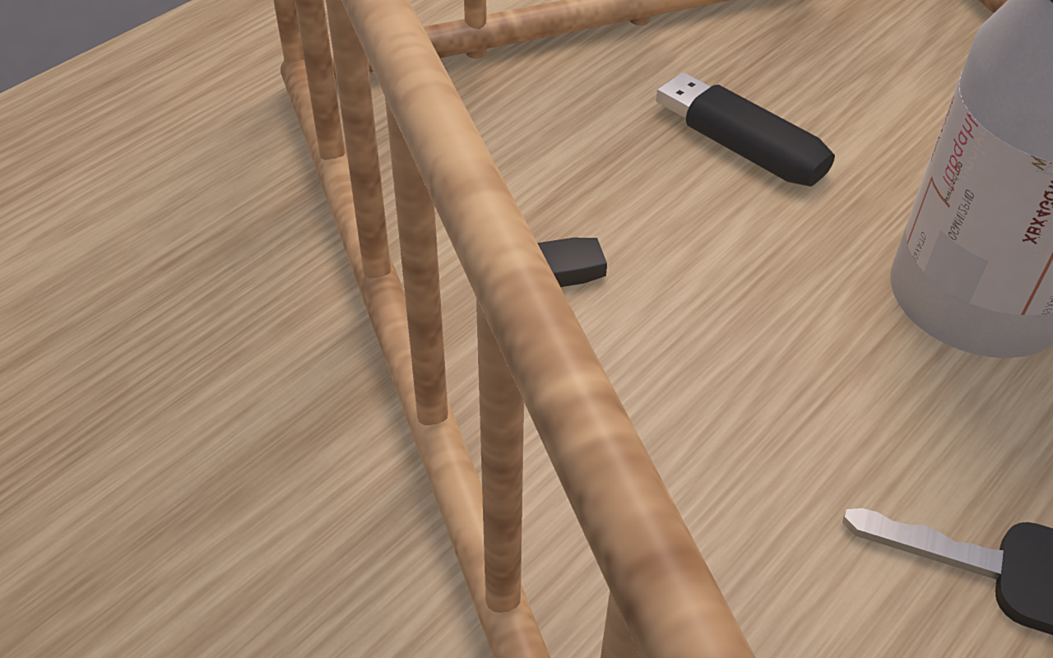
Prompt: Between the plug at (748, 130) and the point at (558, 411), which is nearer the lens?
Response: the point at (558, 411)

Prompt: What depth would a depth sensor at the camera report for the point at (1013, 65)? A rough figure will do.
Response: 9 in

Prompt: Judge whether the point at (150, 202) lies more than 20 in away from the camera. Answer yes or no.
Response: no

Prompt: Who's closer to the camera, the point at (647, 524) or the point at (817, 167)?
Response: the point at (647, 524)

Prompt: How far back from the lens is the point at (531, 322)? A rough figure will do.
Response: 5 in

